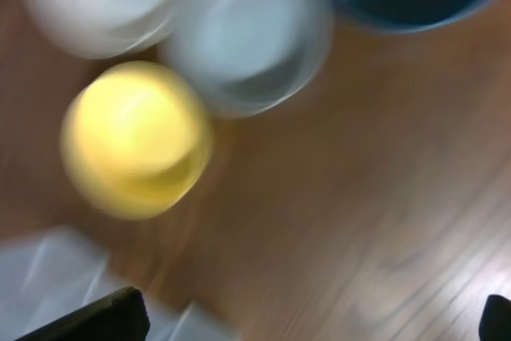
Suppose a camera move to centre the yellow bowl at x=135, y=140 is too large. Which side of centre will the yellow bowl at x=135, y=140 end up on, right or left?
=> right
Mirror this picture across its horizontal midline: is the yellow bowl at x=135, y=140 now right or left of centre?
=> left
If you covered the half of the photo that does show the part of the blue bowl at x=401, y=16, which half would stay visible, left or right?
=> left
